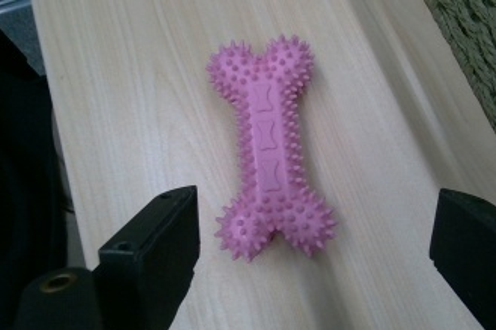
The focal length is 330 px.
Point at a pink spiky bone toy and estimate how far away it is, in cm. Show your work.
Position in the image: (260, 82)
Edge pixels: (262, 54), (276, 230)
Apparent size = √((276 - 262)² + (230 - 54)²) = 177 px
Actual size ≈ 9.4 cm
Distance = focal length · actual size / apparent size = 330 · 9.4 / 177 = 17.5 cm
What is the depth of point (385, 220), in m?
0.179
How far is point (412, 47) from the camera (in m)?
0.199
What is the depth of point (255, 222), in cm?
15.3
